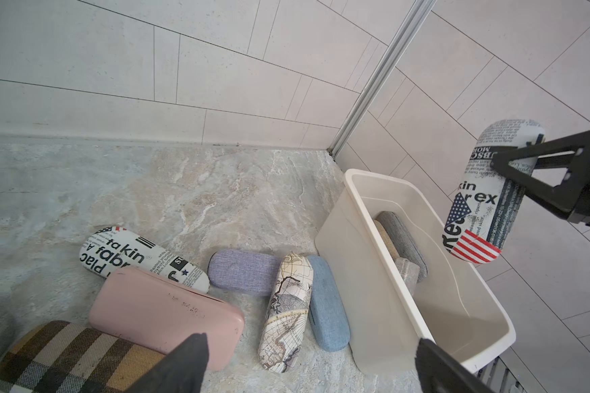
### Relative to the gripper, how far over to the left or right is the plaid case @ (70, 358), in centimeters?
Something like 24.2 centimeters left.

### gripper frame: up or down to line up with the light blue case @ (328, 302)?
The gripper should go down.

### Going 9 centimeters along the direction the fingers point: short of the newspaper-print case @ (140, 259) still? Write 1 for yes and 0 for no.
1

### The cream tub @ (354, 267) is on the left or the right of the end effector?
Should be right.

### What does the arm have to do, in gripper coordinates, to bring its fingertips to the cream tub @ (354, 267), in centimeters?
Move the gripper 6.8 centimeters right, 16.5 centimeters down and 24.3 centimeters forward.

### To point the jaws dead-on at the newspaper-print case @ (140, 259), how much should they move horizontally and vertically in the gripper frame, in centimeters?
Shift 23.0 centimeters left and 9.9 centimeters down.

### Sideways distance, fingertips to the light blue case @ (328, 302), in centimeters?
About 2.4 centimeters right, I think.

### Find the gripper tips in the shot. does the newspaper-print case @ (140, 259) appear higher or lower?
The newspaper-print case @ (140, 259) is higher in the shot.

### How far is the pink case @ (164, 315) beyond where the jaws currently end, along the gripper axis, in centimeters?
About 12.6 centimeters, forward only.

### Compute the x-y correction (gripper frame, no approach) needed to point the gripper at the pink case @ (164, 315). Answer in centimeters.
Go 17.9 centimeters left and 13.6 centimeters down.

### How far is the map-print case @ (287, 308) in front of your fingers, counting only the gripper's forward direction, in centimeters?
About 18.1 centimeters along the axis.

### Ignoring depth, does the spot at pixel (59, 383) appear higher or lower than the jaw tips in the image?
In the image, the spot at pixel (59, 383) appears lower than the jaw tips.

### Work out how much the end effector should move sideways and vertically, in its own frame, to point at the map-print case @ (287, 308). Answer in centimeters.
Move 4.2 centimeters left and 18.7 centimeters down.

